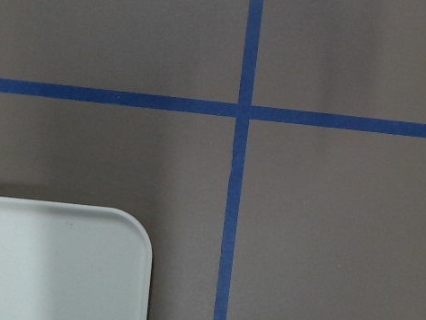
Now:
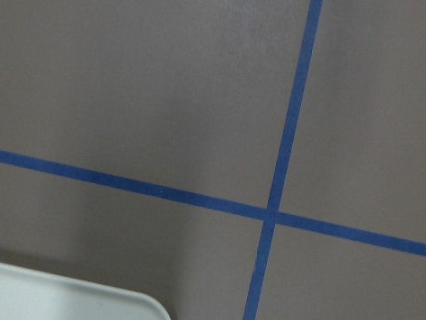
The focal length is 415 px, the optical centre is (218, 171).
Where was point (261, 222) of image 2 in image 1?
[233, 119]
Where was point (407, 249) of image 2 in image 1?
[398, 131]
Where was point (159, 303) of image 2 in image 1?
[130, 215]
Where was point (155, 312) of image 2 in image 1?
[128, 225]
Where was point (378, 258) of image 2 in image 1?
[367, 144]
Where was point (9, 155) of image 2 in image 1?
out of view
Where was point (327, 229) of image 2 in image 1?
[308, 119]
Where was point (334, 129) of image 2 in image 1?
[307, 3]
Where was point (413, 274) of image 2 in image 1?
[407, 158]
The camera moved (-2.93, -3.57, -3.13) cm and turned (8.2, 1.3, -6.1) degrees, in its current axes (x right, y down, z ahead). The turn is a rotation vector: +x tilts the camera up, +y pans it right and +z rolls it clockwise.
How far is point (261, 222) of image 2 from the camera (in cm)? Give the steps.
In image 1: (233, 119)
Lens distortion: small
Without the rotation = (233, 119) rotated by (-8.2, -1.3, 6.1) degrees = (226, 180)
Disparity in y = 180 - 222 = -42 px
Pixels from centre = 180 - 171 = 9 px
Depth = (focal length * move down - pixels from centre * move ahead) / disparity = (415 * (-3.57) - 9 * (-3.13)) / (-42) = (-1481.55 - (-28.17)) / (-42) = -1453.38 / (-42) = 34.6 cm
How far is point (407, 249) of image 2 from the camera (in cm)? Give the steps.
In image 1: (398, 131)
Lens distortion: small
Without the rotation = (398, 131) rotated by (-8.2, -1.3, 6.1) degrees = (387, 209)
Disparity in y = 209 - 249 = -40 px
Pixels from centre = 209 - 171 = 38 px
Depth = (focal length * move down - pixels from centre * move ahead) / disparity = (415 * (-3.57) - 38 * (-3.13)) / (-40) = (-1481.55 - (-118.94)) / (-40) = -1362.61 / (-40) = 34.1 cm
